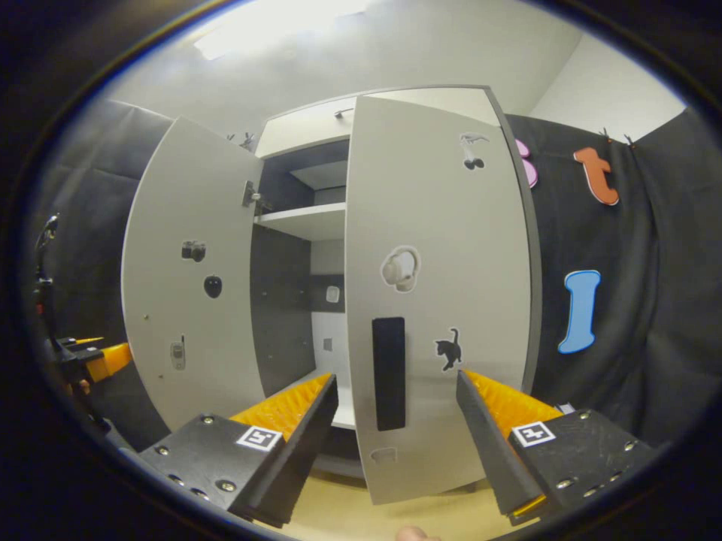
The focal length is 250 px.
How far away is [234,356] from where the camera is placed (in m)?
0.361

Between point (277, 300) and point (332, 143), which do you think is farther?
point (277, 300)

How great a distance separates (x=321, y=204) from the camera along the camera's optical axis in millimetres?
662

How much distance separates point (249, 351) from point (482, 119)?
0.648 meters

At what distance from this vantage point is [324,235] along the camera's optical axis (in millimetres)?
594

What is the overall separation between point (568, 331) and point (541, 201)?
48.5 centimetres

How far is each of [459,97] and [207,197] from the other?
0.509 meters

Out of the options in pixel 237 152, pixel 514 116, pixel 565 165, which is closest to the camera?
pixel 237 152

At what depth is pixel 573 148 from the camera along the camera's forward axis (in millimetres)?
509

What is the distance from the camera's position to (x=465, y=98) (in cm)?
33.5

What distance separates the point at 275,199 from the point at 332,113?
249 mm

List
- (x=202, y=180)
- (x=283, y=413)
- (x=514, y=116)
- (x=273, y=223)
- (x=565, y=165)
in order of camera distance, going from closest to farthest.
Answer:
(x=283, y=413) → (x=202, y=180) → (x=273, y=223) → (x=565, y=165) → (x=514, y=116)

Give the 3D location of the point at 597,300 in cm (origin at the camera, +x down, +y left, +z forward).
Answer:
(10.5, -75.2, 49.1)

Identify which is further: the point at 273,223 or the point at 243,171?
the point at 273,223

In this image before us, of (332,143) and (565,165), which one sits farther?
(565,165)

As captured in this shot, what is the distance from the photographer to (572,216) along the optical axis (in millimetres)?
524

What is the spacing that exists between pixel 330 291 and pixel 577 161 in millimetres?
980

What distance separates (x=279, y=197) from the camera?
0.516 meters

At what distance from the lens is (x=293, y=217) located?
436 millimetres

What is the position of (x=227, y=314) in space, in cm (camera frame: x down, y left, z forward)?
(8.2, 22.9, 36.1)

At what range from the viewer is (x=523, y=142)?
1.909ft

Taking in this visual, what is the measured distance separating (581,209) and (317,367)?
102.5 cm

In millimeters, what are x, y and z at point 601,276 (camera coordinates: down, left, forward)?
(14, -760, 485)
